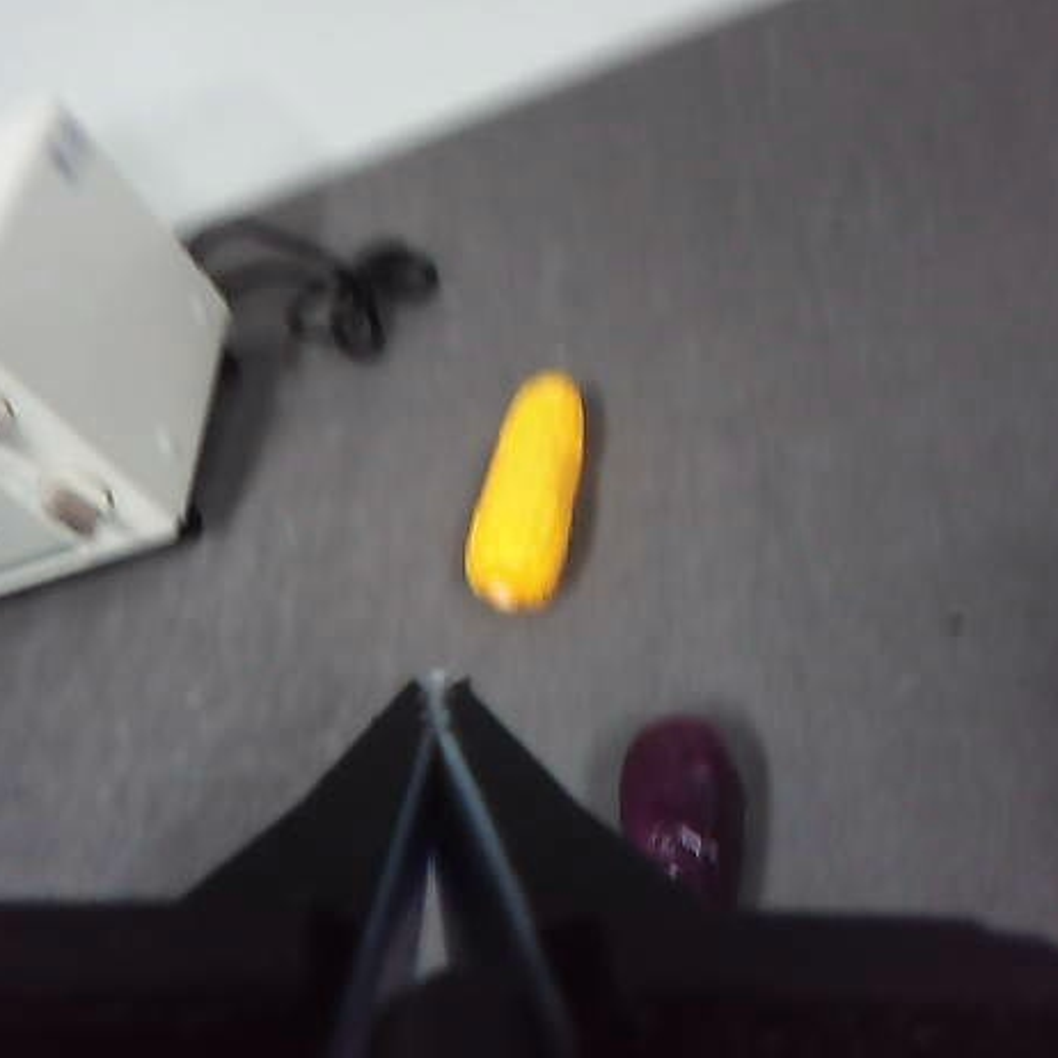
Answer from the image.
Q: In this image, is the yellow fruit at 525,507 narrower than 6.3 centimetres?
A: yes
Q: Work out how far the yellow fruit at 525,507 is from the camera's viewpoint. Tell me briefly.
A: 46.6 centimetres, roughly.
